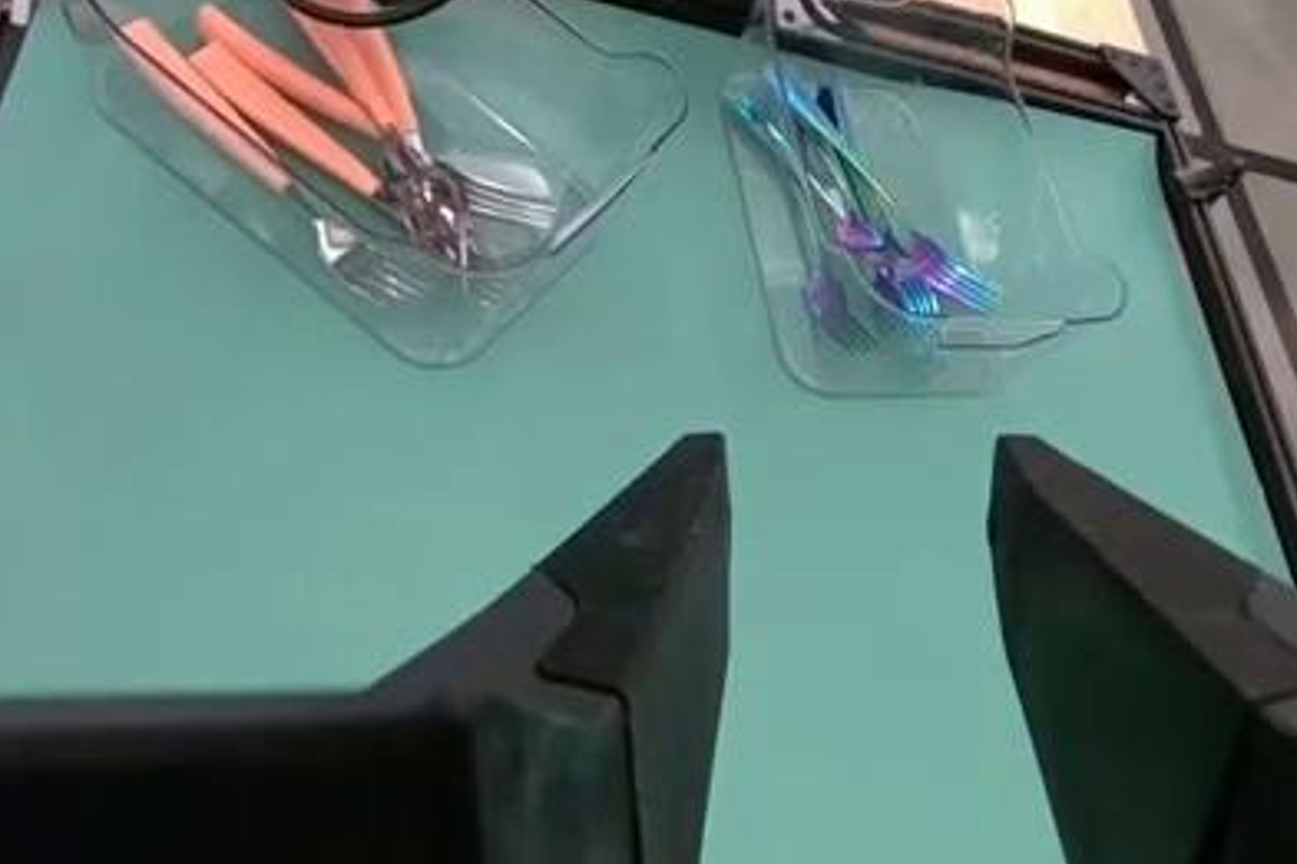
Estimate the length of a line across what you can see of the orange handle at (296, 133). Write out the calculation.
Actual size ≈ 11.5 cm
Opposite edges: (196, 50), (369, 194)
Apparent size = √((369 − 196)² + (194 − 50)²) = 225 px
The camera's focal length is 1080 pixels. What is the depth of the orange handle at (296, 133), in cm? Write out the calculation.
Depth = focal length × actual size / apparent size = 1080 × 11.5 / 225 = 55.2 cm
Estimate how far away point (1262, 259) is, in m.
2.26
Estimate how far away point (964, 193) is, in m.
0.72
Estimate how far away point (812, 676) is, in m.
0.51
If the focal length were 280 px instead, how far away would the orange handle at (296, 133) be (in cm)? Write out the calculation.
Depth = focal length × actual size / apparent size = 280 × 11.5 / 225 = 14.3 cm
